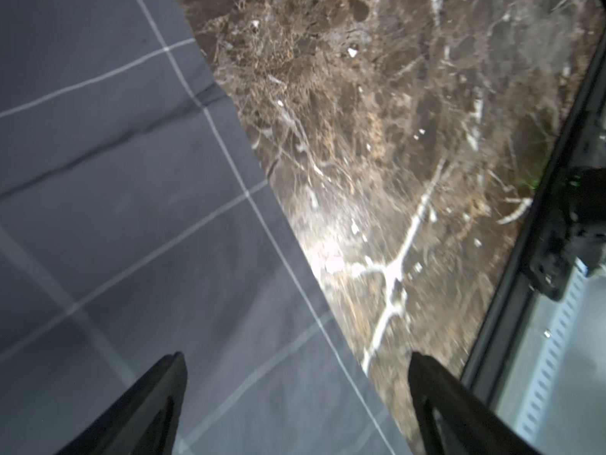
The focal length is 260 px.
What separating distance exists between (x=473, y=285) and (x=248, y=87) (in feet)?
0.782

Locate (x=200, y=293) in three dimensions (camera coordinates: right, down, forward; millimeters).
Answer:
(-56, 34, 142)

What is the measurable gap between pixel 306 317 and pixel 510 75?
286 millimetres

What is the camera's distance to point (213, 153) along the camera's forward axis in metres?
0.143

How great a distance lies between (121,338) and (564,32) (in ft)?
1.583

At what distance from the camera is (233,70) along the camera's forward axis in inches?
5.77

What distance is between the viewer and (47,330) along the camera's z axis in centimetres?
11.7

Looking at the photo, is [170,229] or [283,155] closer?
[170,229]

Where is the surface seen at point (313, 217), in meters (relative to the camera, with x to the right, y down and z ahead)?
(0.007, -0.006, 0.169)

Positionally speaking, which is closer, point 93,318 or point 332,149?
point 93,318

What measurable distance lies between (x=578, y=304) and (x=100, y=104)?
46.9 cm

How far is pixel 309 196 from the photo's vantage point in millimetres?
167

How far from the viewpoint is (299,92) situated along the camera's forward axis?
6.41 inches

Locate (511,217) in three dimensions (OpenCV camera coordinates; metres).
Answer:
(0.203, -0.009, 0.252)

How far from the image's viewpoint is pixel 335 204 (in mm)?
175

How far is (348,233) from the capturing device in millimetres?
180

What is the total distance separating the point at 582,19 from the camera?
29.7cm

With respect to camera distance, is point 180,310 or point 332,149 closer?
point 180,310

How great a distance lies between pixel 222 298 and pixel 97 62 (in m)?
0.125

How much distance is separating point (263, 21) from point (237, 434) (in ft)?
0.747

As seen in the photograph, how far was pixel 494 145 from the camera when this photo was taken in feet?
0.786

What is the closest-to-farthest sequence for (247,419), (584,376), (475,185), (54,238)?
(54,238)
(247,419)
(475,185)
(584,376)

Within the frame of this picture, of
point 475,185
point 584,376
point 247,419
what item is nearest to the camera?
point 247,419
